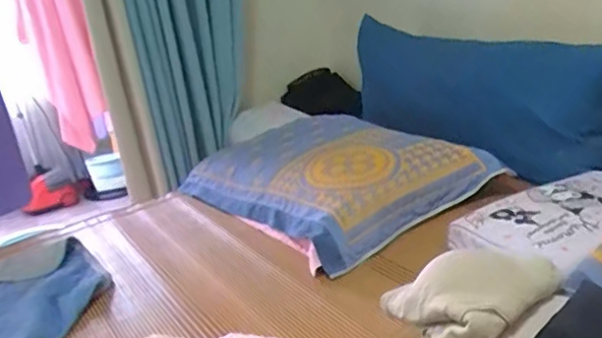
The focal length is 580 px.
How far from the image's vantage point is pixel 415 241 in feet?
3.519

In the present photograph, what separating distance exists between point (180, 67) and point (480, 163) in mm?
1307

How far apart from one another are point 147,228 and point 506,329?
93.2 cm

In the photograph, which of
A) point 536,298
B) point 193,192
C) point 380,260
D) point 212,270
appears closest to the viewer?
point 536,298

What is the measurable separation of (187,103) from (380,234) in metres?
1.433

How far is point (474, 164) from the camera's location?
3.848 feet

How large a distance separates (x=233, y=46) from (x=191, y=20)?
218 mm

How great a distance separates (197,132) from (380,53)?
1044 millimetres

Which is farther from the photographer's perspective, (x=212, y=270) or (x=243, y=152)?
(x=243, y=152)

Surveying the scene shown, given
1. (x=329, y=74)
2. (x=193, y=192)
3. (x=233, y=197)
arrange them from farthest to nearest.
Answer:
1. (x=329, y=74)
2. (x=193, y=192)
3. (x=233, y=197)

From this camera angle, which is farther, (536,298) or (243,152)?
(243,152)

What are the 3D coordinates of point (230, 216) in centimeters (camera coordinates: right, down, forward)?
(-15.3, 10.4, 126.3)

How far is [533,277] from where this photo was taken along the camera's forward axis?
625mm

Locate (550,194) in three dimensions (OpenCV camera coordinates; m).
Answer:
(0.457, 0.046, 1.026)

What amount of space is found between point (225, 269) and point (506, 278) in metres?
0.635

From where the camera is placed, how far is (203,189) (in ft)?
4.802

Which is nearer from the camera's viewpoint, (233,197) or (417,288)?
(417,288)

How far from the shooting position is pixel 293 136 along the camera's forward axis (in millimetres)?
1462

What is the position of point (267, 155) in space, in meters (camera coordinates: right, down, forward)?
(-0.080, -0.032, 1.425)

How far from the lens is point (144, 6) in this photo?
5.976ft

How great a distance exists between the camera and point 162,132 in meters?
2.497

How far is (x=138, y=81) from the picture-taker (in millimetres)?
2276

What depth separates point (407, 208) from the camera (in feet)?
3.568
